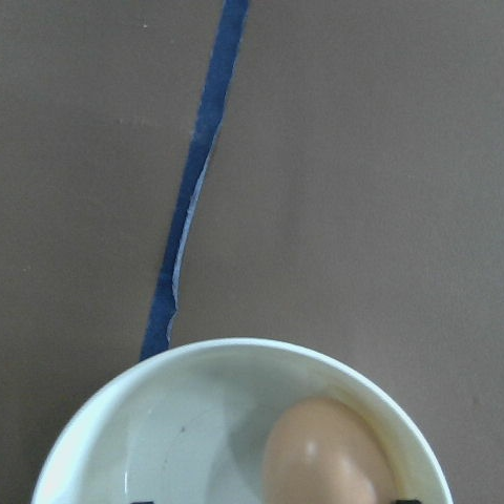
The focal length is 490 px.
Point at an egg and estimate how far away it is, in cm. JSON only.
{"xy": [324, 457], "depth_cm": 15.7}
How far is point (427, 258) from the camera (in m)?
0.185
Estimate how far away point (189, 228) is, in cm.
18.7
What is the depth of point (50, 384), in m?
0.187
